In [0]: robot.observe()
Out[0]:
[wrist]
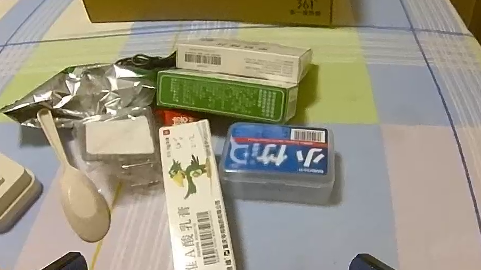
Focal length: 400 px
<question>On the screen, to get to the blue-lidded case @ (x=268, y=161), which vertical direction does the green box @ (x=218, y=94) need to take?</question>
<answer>down</answer>
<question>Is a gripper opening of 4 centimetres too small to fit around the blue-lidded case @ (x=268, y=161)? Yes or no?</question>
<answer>yes</answer>
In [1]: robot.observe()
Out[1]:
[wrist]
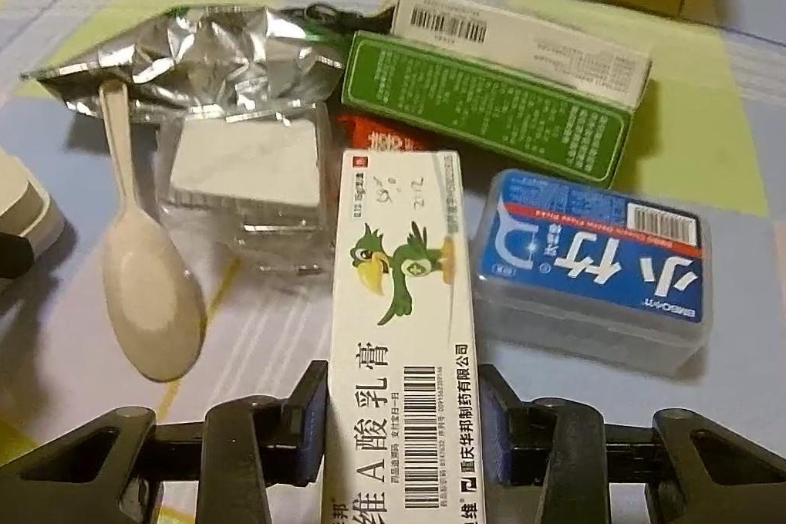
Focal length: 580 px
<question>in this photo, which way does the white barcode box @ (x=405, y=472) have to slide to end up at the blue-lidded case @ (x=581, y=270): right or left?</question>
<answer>right</answer>
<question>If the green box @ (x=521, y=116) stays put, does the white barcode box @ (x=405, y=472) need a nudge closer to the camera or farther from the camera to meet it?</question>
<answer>farther</answer>
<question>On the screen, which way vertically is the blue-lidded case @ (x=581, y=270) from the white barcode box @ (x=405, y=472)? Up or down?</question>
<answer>up</answer>
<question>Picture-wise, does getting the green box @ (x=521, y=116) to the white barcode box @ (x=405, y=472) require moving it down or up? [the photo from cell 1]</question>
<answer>down</answer>
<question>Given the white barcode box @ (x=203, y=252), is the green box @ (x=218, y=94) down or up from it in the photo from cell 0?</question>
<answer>up</answer>
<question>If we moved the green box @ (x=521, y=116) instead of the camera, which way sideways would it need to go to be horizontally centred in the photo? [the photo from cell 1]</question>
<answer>left</answer>
